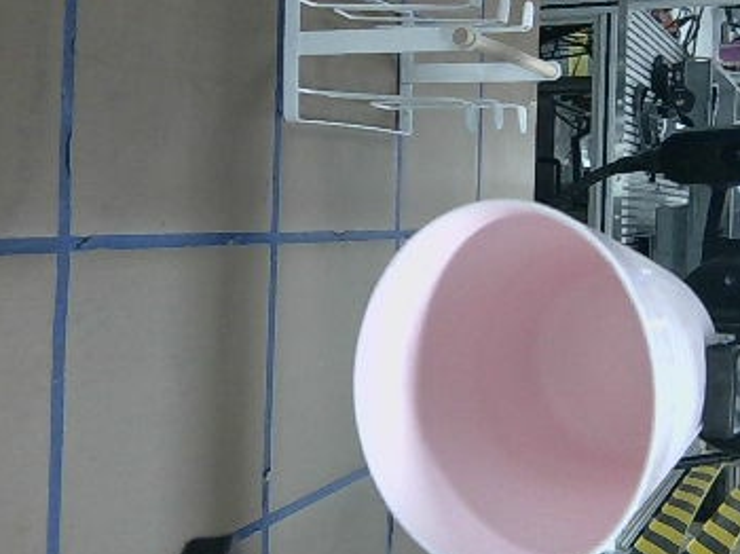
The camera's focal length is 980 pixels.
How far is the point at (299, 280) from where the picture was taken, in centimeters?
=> Approximately 91.8cm.
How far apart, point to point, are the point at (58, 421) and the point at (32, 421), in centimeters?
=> Estimated: 2.2cm.
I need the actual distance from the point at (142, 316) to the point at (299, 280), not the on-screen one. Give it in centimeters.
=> ~20.9cm
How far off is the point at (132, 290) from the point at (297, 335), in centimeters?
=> I'd say 22.1cm.
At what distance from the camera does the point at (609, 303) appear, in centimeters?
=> The camera is 34.4cm from the point at (609, 303).
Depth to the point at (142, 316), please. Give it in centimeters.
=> I'd say 73.5cm.
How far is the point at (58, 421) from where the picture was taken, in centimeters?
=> It's about 67.2cm away.
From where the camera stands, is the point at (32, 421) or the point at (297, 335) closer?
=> The point at (32, 421) is in front.
